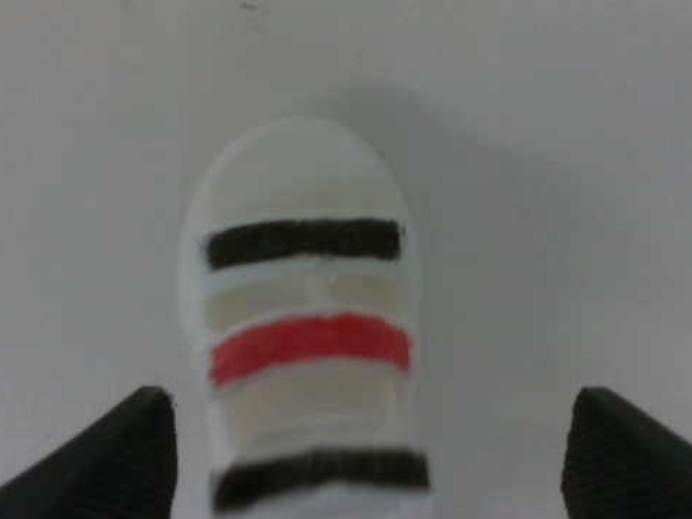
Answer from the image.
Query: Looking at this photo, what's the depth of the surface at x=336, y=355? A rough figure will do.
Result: 0.13 meters
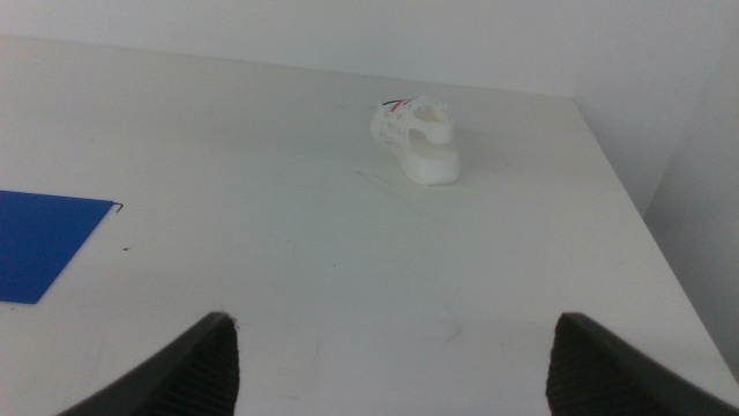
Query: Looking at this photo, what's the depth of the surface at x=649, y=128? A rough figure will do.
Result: 0.64 meters
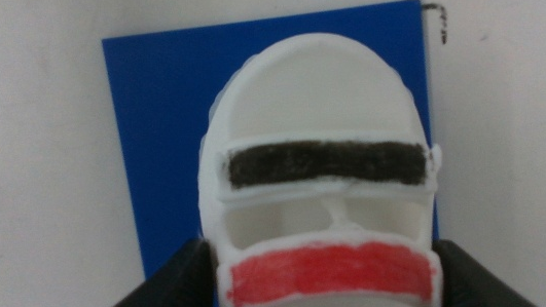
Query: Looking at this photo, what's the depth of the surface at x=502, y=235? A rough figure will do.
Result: 0.16 meters
